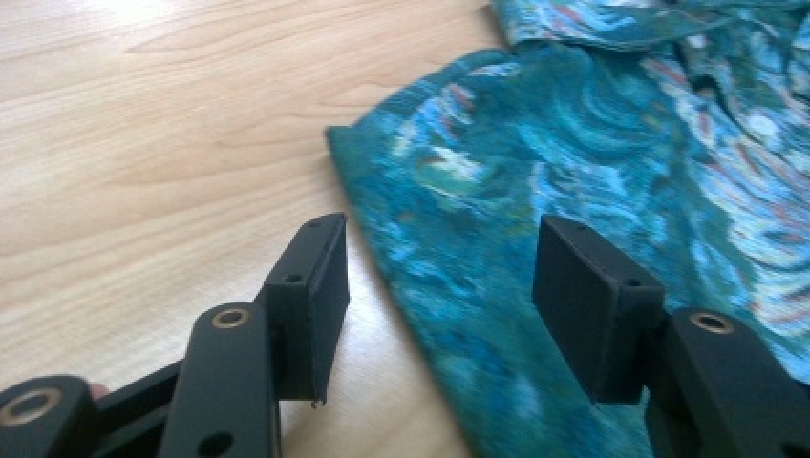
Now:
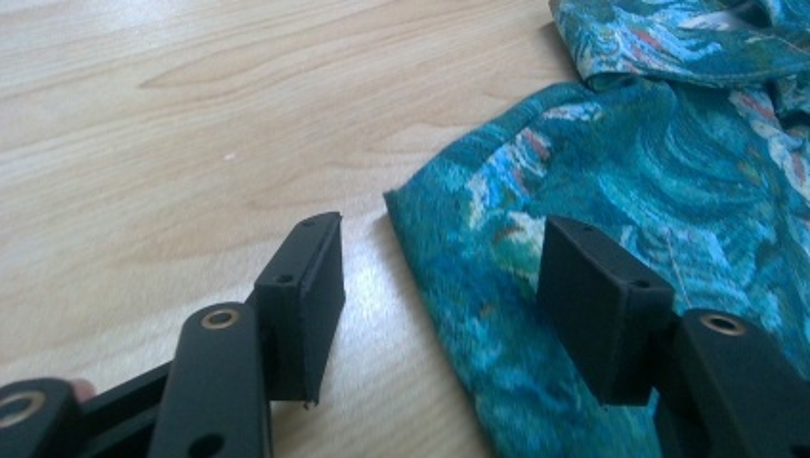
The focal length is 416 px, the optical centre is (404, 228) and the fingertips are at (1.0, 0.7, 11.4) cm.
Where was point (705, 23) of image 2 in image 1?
[628, 3]
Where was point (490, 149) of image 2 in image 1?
[419, 100]
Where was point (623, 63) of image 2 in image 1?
[543, 32]
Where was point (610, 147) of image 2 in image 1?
[529, 102]
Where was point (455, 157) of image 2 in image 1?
[390, 107]
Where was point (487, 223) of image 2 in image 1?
[412, 153]
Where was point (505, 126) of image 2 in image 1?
[434, 82]
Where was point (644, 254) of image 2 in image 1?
[554, 184]
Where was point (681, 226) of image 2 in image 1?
[589, 165]
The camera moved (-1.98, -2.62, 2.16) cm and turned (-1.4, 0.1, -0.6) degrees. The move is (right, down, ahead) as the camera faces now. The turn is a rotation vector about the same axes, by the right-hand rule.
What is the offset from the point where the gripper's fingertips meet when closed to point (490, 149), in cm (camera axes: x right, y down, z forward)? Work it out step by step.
Same point in image 1: (419, 100)
Lens distortion: small
With the camera's turn undone = (419, 100) rotated by (1.4, -0.1, 0.6) degrees = (420, 89)
Disparity in x = 420 − 490 = -70 px
Pixels from centre = 420 − 404 = 16 px
Depth = (focal length × move right − pixels from centre × move ahead) ÷ disparity = (416 × (-1.98) − 16 × 2.16) ÷ (-70) = (-823.68 − 34.56) ÷ (-70) = -858.24 ÷ (-70) = 12.3 cm
Right of the camera = (x − centre x) × depth ÷ focal length = (490 − 404) × 12.3 ÷ 416 = 2.5 cm
Down from the camera = (y − centre y) × depth ÷ focal length = (149 − 228) × 12.3 ÷ 416 = -2.3 cm
From the fingertips = (right, down, depth) − fingertips = (2.5, -2.3, 12.3) − (1.0, 0.7, 11.4) = (1.5, -3.0, 0.9) cm
If I closed now, would that point be between the fingertips? no
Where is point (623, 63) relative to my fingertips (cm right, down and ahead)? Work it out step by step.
Same point in image 1: (543, 32)
Lens distortion: small
With the camera's turn undone = (543, 32) rotated by (1.4, -0.1, 0.6) degrees = (546, 21)
Disparity in x = 546 − 623 = -77 px
Pixels from centre = 546 − 404 = 142 px
Depth = (focal length × move right − pixels from centre × move ahead) ÷ disparity = (416 × (-1.98) − 142 × 2.16) ÷ (-77) = (-823.68 − 306.72) ÷ (-77) = -1130.4 ÷ (-77) = 14.7 cm
Right of the camera = (x − centre x) × depth ÷ focal length = (623 − 404) × 14.7 ÷ 416 = 7.7 cm
Down from the camera = (y − centre y) × depth ÷ focal length = (63 − 228) × 14.7 ÷ 416 = -5.8 cm
From the fingertips = (right, down, depth) − fingertips = (7.7, -5.8, 14.7) − (1.0, 0.7, 11.4) = (6.7, -6.5, 3.3) cm
If I closed now, would that point be between the fingertips? no
